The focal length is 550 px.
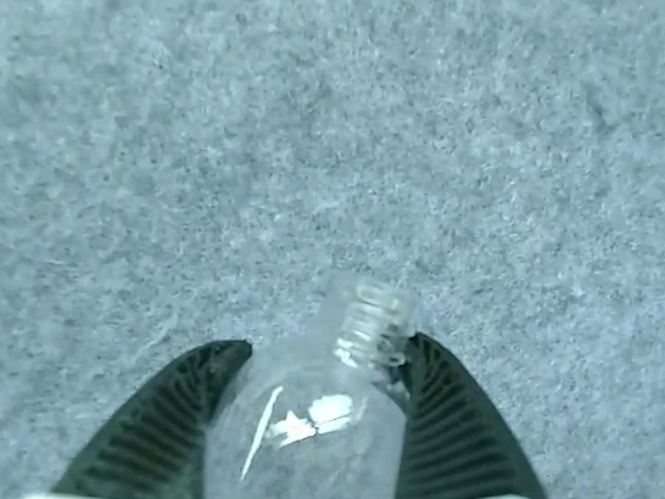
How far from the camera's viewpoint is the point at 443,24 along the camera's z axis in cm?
17.1

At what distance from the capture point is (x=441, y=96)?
0.566ft

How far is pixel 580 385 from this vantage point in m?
0.191

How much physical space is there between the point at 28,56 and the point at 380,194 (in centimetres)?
10.3

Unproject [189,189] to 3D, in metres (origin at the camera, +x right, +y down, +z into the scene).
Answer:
(-0.040, -0.017, 0.154)

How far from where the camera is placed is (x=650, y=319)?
0.198 metres

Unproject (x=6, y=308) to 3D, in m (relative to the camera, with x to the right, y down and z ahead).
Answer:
(-0.085, 0.015, 0.144)

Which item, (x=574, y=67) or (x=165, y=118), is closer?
(x=165, y=118)

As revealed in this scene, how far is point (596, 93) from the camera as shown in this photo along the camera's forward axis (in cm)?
18.7

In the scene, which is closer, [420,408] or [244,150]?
[420,408]

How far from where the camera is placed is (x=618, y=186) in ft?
0.628

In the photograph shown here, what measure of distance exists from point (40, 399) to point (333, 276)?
0.282 ft

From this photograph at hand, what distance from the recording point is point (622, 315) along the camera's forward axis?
0.638 ft

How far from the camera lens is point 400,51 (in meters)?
0.168

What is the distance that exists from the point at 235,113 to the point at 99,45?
0.039 m

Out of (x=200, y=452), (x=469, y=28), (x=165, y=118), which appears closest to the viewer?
(x=200, y=452)

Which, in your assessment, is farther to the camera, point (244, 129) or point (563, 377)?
point (563, 377)

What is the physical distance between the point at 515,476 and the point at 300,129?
0.366ft

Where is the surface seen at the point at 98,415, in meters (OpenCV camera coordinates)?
(-0.064, 0.045, 0.152)

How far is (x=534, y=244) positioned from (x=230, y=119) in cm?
10.7

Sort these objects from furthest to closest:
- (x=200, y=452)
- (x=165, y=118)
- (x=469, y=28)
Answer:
(x=469, y=28)
(x=165, y=118)
(x=200, y=452)

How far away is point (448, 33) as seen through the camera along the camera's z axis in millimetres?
172
